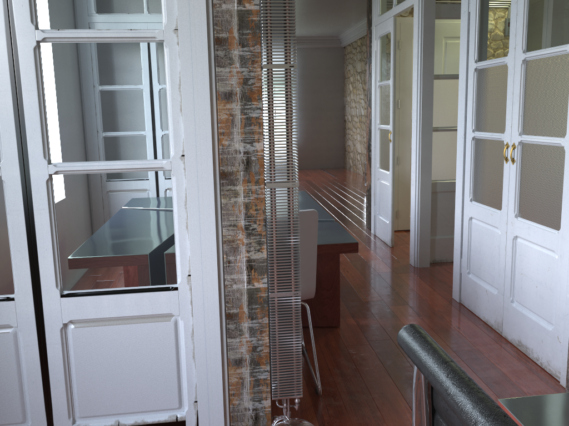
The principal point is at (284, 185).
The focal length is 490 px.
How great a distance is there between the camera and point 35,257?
1671mm

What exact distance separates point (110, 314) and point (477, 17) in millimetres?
2691

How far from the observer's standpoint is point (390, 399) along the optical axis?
7.52 ft

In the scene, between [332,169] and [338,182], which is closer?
[338,182]

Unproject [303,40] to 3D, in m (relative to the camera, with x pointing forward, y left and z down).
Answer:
(11.07, -0.43, -3.28)

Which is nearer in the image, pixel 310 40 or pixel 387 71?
pixel 387 71

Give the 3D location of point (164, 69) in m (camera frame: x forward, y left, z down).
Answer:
(1.65, 0.40, -0.39)

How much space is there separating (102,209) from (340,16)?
791cm

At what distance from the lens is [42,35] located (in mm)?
1573

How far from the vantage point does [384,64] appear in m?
4.82

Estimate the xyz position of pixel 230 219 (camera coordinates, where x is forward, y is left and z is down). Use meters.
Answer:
(1.71, 0.19, 0.12)

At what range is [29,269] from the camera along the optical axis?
5.49ft

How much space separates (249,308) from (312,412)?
767 mm

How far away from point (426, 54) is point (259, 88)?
267 cm

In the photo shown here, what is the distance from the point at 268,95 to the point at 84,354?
1.13 m

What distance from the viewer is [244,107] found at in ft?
5.45

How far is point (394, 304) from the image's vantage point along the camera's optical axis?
11.2ft

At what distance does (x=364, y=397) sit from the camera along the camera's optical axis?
231cm

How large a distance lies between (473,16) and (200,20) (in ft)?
6.98

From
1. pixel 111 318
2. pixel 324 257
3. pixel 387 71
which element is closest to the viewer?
pixel 111 318

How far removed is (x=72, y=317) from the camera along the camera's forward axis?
5.63 ft

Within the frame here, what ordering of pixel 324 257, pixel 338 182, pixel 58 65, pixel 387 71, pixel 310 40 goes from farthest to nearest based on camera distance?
pixel 310 40 > pixel 338 182 > pixel 387 71 > pixel 324 257 > pixel 58 65

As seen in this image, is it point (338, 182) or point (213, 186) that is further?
point (338, 182)
